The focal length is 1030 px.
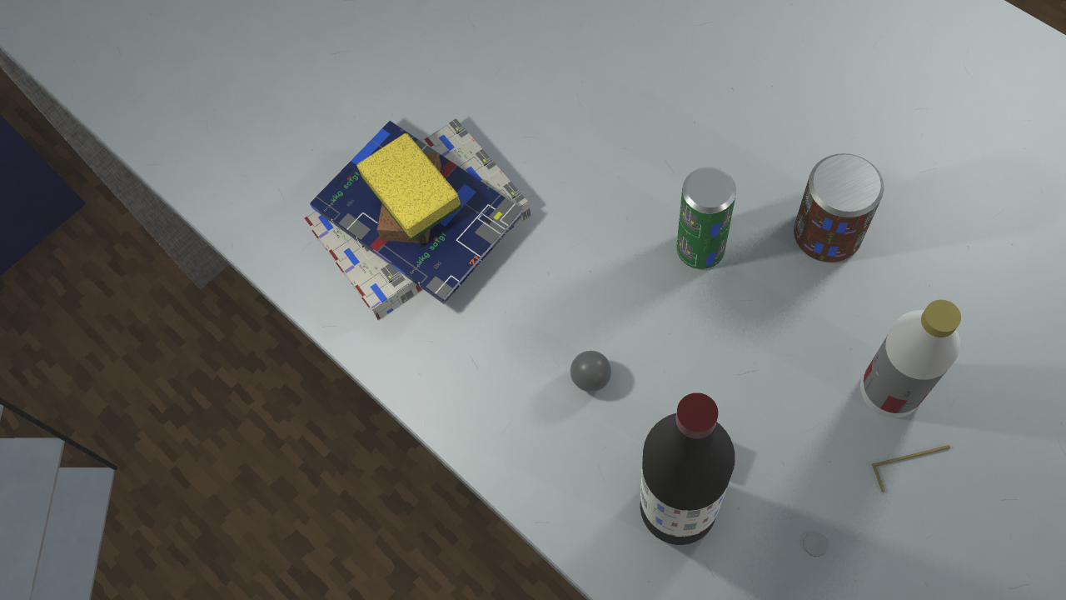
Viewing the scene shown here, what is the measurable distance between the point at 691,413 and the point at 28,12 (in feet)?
3.597

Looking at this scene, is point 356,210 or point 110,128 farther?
point 110,128

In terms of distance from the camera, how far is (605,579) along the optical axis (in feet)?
3.285

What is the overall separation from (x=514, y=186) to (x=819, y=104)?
37.3cm

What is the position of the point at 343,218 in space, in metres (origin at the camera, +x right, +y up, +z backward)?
(-0.210, 0.090, -1.143)

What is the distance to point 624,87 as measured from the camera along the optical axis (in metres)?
1.235

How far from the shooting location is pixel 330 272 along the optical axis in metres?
1.165

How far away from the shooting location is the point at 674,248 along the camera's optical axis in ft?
3.747

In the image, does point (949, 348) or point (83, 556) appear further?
point (83, 556)

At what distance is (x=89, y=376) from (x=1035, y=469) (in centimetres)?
177.8

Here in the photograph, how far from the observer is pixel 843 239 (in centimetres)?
106.6

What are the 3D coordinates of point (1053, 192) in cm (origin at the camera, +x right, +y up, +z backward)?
(57.3, 11.9, -113.2)

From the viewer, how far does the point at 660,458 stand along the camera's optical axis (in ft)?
2.724

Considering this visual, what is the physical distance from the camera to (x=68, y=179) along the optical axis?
2.311 metres

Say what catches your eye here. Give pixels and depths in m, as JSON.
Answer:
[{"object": "bottle", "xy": [912, 359], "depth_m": 0.921}, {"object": "hex key", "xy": [903, 458], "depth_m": 1.023}]

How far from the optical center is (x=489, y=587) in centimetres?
186.7

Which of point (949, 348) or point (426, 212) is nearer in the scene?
point (949, 348)

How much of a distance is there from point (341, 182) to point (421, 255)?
0.135 m
